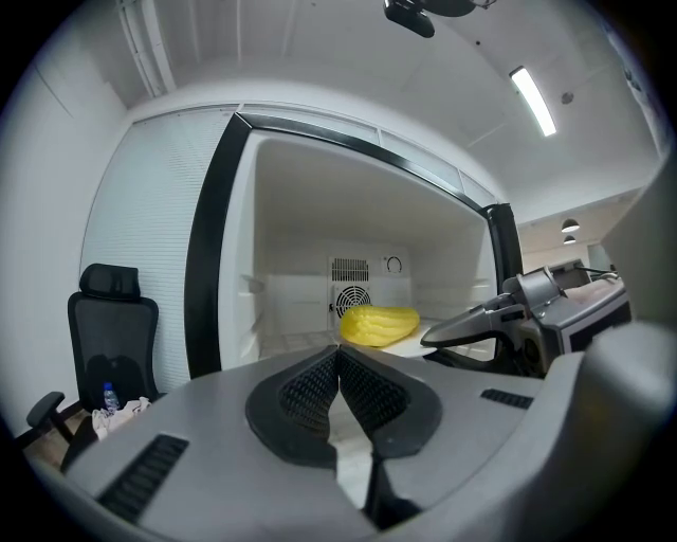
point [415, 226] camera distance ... 0.248 m
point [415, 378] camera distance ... 0.061 m
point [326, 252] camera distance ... 0.308 m
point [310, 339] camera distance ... 0.245 m
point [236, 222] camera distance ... 0.080 m
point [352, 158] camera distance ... 0.118 m
